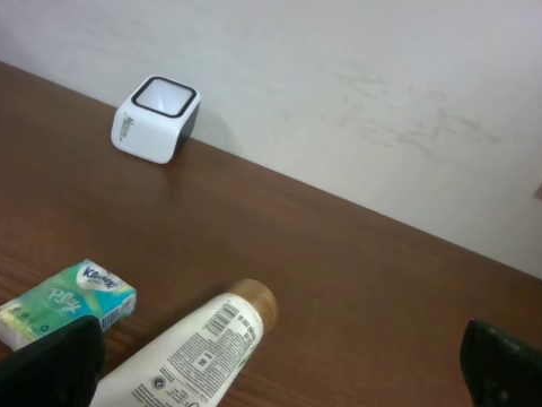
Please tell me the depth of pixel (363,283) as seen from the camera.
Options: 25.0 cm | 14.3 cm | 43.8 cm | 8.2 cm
43.8 cm
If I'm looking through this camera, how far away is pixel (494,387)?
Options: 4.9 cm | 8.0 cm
8.0 cm
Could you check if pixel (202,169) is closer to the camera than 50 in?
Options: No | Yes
Yes
